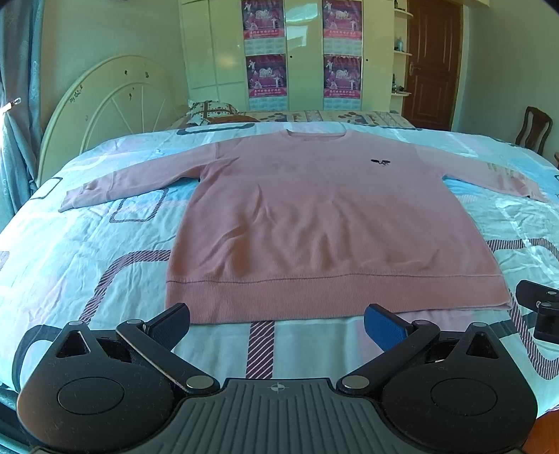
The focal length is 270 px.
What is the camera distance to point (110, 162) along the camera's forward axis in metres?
0.618

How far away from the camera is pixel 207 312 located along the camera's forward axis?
26.7cm

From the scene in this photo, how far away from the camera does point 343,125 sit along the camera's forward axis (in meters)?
0.728

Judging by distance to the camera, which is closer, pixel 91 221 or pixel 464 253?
pixel 464 253

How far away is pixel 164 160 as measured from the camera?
1.963 feet

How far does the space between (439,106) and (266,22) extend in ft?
7.800

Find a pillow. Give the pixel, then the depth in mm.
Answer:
[210,111], 1690 mm

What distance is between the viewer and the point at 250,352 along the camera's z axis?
0.233 meters

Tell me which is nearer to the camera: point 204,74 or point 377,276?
point 377,276

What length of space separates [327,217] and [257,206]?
0.360ft

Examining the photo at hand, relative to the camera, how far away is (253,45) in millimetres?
2078

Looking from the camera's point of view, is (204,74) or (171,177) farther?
(204,74)

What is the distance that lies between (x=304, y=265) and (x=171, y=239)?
196 millimetres

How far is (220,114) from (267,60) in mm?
968

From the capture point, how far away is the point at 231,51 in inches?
82.59

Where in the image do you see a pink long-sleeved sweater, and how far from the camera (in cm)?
[324,227], 37.3 cm

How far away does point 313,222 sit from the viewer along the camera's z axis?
38.2 cm

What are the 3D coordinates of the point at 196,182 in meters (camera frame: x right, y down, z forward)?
(-0.164, -0.090, 0.504)

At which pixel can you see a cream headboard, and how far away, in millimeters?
(110, 109), 1094 millimeters

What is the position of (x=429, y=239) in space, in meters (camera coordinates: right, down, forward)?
(0.218, 0.015, 0.343)
